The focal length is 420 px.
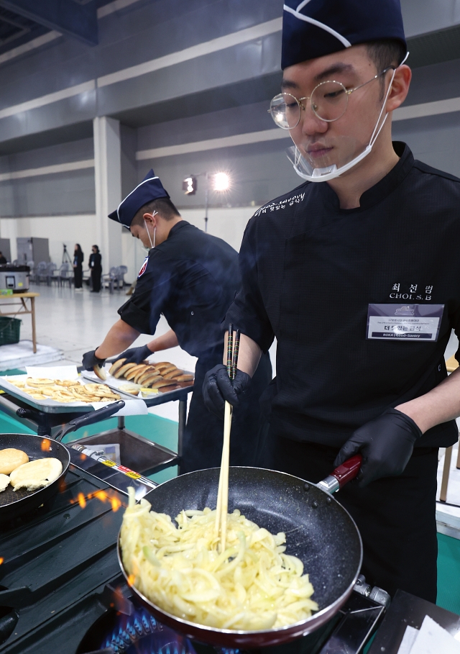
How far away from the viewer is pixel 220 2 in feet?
27.1

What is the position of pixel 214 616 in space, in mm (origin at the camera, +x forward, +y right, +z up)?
(580, -22, -403)

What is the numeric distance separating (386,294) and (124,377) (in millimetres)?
1597

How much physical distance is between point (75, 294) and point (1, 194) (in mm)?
8712

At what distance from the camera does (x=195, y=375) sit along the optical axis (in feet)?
7.02

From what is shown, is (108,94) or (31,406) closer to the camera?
(31,406)

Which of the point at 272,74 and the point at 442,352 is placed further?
the point at 272,74

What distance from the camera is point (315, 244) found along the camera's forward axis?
111 cm

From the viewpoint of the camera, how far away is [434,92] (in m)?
8.07

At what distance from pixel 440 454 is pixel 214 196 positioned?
374 inches

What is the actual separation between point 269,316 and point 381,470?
52cm

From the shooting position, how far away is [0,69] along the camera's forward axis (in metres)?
13.5

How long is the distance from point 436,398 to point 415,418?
3.4 inches

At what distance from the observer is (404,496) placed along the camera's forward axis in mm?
1074

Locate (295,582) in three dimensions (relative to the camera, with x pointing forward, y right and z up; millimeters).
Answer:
(703, 110, -430)

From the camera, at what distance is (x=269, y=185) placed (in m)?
10.4

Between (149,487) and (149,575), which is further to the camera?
(149,487)

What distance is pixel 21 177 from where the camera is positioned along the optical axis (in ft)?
53.6

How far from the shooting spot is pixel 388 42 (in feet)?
2.95

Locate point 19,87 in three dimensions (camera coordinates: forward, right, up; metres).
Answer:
(13.34, -6.75, 7.66)

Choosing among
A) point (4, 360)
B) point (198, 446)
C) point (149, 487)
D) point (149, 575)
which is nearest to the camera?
point (149, 575)

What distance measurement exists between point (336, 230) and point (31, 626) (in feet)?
3.35

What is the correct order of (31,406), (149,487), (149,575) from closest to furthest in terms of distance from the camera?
(149,575) < (149,487) < (31,406)
